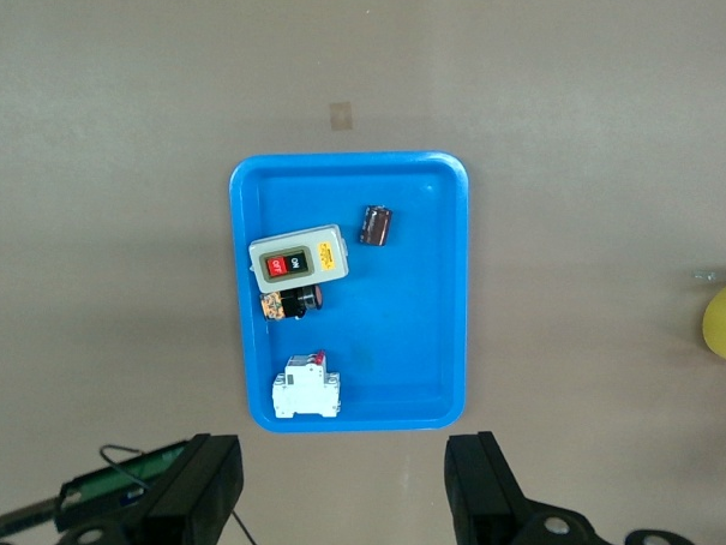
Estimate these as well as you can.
In this image, the depth of the spot at (477, 417) is roughly 599 millimeters.
Measured from the camera, the spot at (11, 372) is 593 millimeters away.
The spot at (325, 385) sits 551 millimeters from the camera.
The camera sees the spot at (414, 397) at a depth of 590 millimeters.
The depth at the spot at (353, 83) is 520 millimeters.
The spot at (477, 417) and the spot at (353, 83) are 436 millimeters apart.
In camera coordinates, the spot at (324, 81) has a depth of 520 millimeters.
